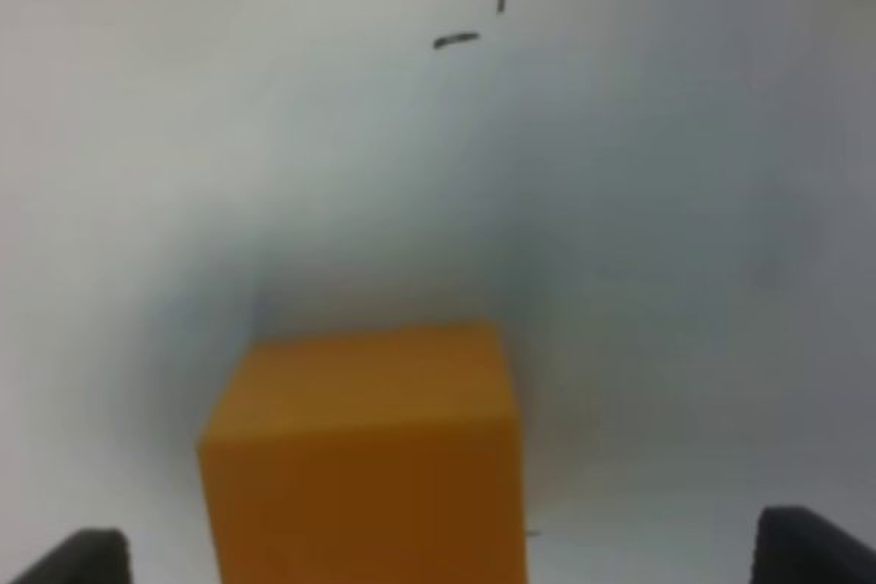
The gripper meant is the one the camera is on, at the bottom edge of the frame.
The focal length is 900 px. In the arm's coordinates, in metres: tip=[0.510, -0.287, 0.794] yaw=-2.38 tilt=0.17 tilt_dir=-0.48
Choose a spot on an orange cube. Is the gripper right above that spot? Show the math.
Orange cube: at (373, 497)
Going straight down, the gripper lands at: (422, 559)
Error right in the picture ≈ -0.007 m
Error up in the picture ≈ 0.009 m
Picture right, in the arm's axes = (cos(yaw), sin(yaw)) = (cos(-2.38), sin(-2.38)) = (-0.724, -0.690)
Picture up, in the arm's axes = (-sin(yaw), cos(yaw)) = (0.690, -0.724)
Move = error right * picture right + error up * picture up = -0.007 * (-0.724, -0.690) + 0.009 * (0.690, -0.724) = (0.011, -0.002) m
Goal = tip + move = (0.510, -0.287) + (0.011, -0.002) = (0.521, -0.289) m
Distance to move = sqrt(0.011^2 + (-0.002)^2) = 0.011 m
Lined up (within 0.02 m)? 0.011 < 0.02, so yes
